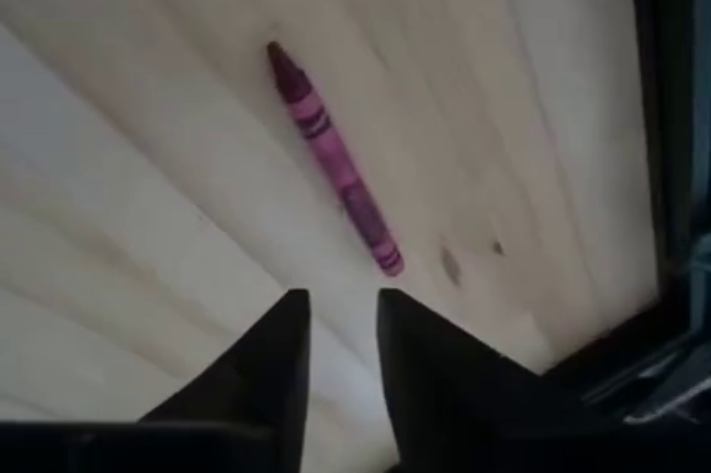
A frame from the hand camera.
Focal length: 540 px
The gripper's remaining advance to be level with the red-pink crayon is five centimetres.
